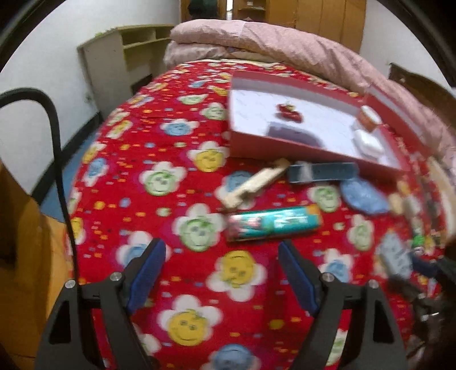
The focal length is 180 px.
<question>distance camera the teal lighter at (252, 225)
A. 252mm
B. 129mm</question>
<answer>B</answer>
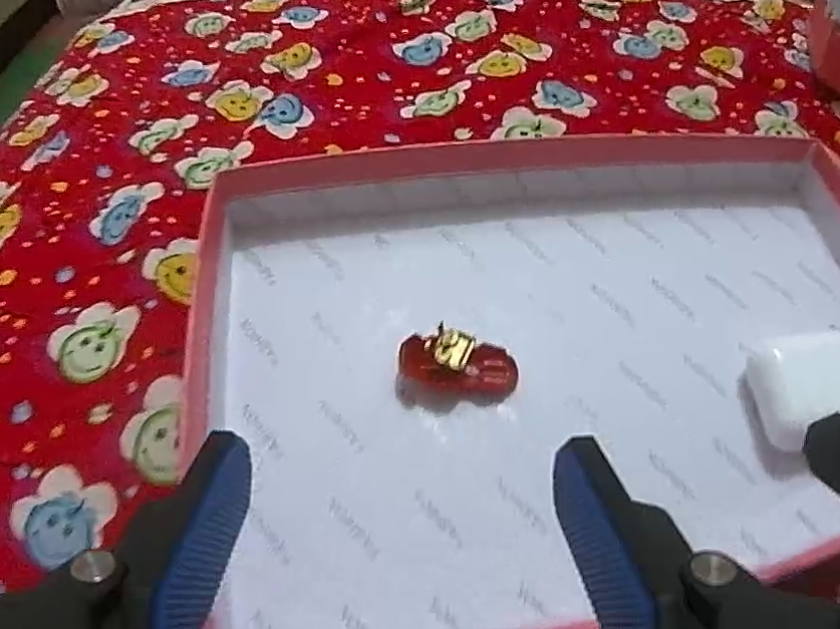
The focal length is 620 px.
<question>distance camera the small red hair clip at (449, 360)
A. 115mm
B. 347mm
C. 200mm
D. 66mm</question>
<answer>C</answer>
